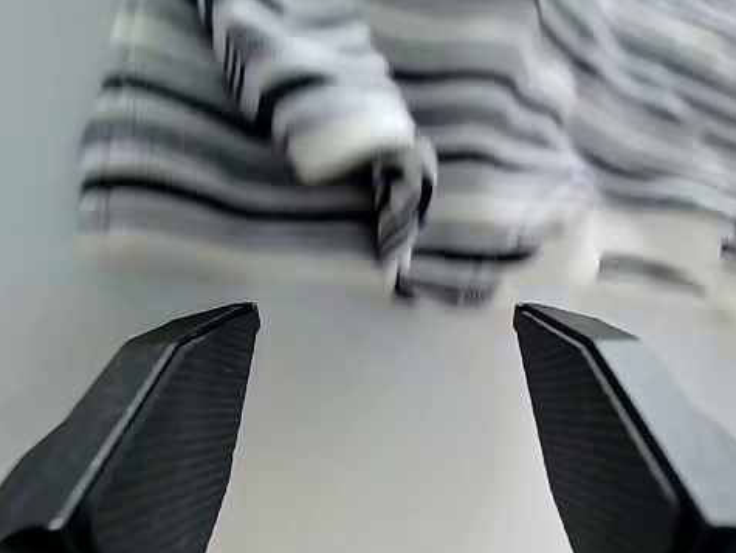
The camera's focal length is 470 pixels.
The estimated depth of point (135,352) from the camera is 7 cm.
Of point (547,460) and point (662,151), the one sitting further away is point (662,151).
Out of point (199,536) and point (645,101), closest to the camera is point (199,536).
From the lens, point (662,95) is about 16 cm away.
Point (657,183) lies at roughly 16 cm from the camera.
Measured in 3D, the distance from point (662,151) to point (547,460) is 13 cm.
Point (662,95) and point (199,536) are 19 cm apart.
